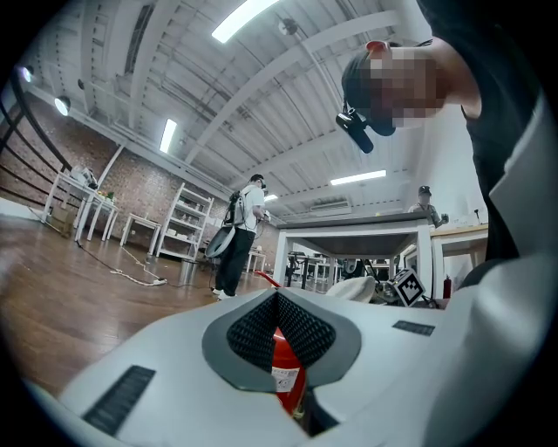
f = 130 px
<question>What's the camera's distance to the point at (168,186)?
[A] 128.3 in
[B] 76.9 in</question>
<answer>A</answer>
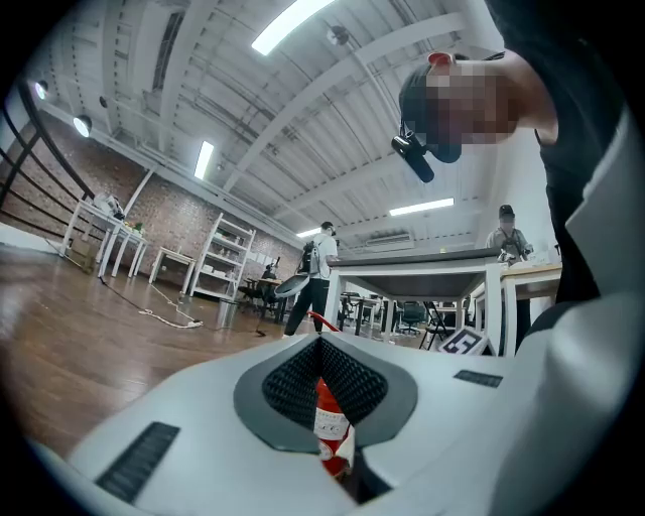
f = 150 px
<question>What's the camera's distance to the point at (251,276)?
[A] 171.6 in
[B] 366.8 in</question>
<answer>A</answer>
